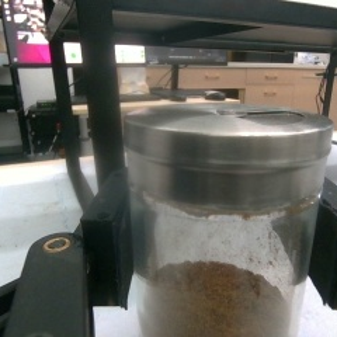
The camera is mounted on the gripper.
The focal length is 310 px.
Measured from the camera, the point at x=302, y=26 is 0.180 m away.
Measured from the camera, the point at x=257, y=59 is 2.752 m away.
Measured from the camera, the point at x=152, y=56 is 1.587 m away.
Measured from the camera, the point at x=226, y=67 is 2.625 m away.
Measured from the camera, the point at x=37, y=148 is 2.595 m away.
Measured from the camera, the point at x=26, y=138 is 2.554 m away.
